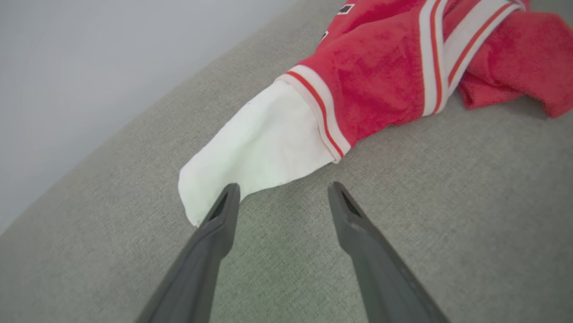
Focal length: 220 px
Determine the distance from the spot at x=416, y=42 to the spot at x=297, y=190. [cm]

13.6

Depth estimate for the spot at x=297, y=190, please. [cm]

17.4

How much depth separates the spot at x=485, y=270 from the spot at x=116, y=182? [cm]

8.8

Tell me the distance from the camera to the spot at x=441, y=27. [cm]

15.2

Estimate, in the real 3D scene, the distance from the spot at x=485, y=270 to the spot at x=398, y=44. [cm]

15.8

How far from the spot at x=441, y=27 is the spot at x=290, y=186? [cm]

15.9

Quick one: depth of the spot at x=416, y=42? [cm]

15.2

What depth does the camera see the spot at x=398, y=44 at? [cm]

15.1

